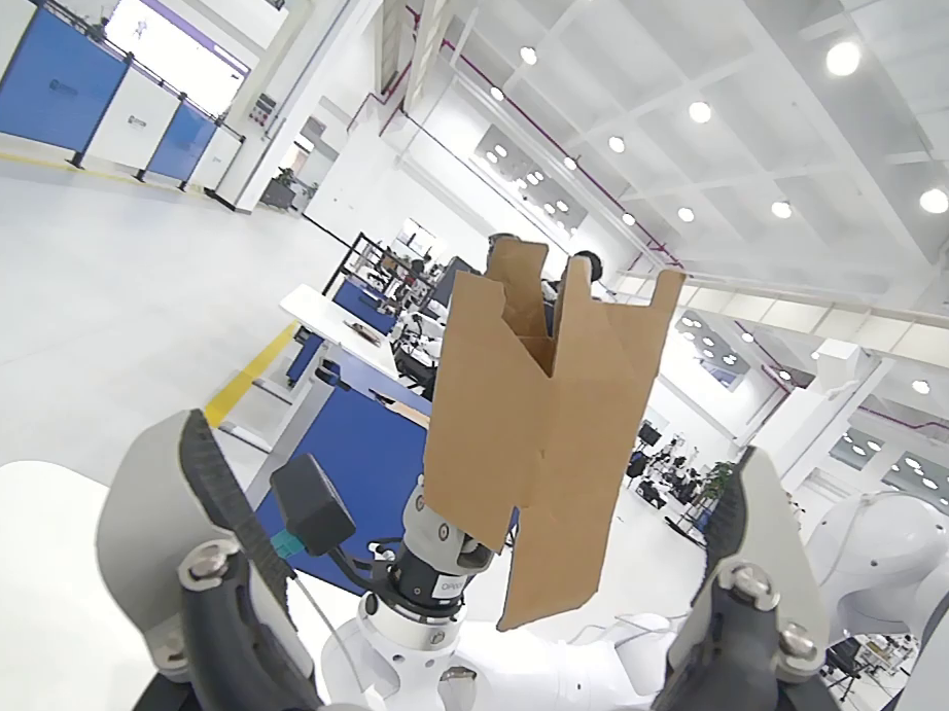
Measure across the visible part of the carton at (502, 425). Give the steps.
Real size ≈ 11.9 cm
Edge pixels: (433, 406), (626, 460)
Size in pixels = sqrt((626 - 433)^2 + (460 - 406)^2) = 200 px
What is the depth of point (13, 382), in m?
1.645
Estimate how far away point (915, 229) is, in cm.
379.9
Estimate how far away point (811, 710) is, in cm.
7.5
